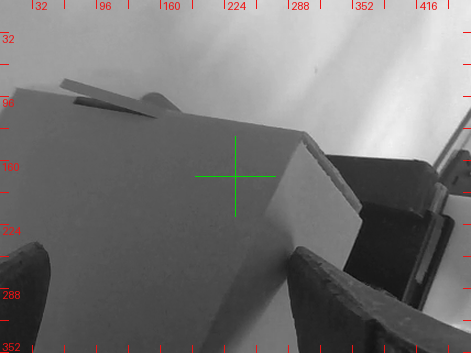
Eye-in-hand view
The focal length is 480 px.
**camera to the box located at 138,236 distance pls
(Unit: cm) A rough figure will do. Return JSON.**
{"answer_cm": 14}

